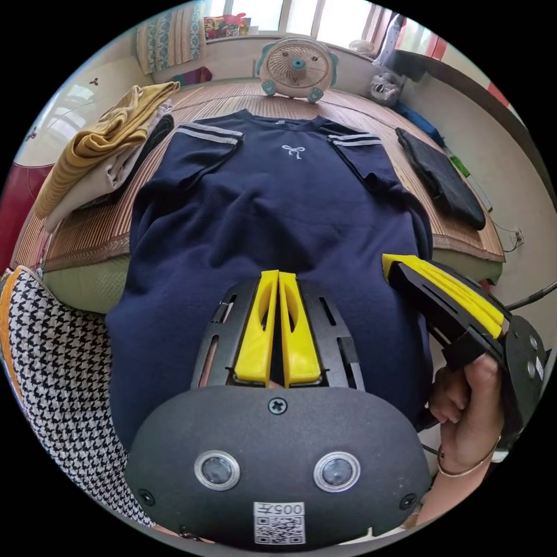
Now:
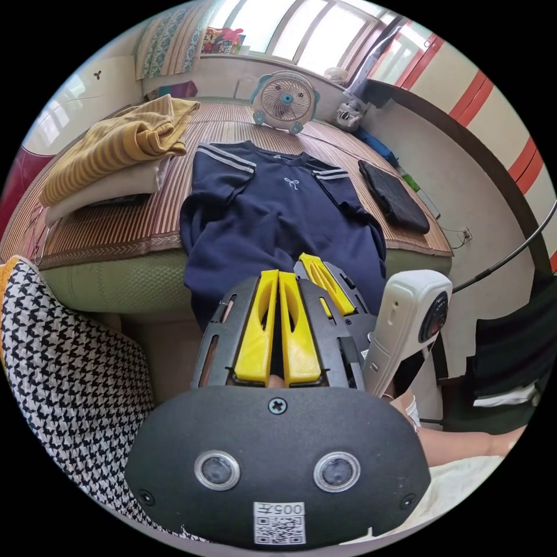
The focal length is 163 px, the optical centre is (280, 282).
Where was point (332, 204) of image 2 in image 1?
[354, 177]
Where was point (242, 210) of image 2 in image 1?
[204, 195]
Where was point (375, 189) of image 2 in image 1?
[419, 162]
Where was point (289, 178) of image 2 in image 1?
[291, 146]
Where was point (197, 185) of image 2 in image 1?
[156, 173]
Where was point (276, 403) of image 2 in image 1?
on the gripper
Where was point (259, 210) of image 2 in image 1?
[228, 193]
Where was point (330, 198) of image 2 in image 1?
[351, 170]
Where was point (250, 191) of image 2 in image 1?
[228, 167]
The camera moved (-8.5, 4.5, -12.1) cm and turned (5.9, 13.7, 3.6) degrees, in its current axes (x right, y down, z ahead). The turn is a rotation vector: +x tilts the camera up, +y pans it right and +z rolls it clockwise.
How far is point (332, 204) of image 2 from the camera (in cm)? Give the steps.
In image 1: (354, 177)
Lens distortion: too large to triangulate
Estimated depth ≈ 41.4 cm
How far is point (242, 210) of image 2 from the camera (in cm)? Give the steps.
In image 1: (204, 195)
Lens distortion: too large to triangulate
Estimated depth ≈ 30.1 cm
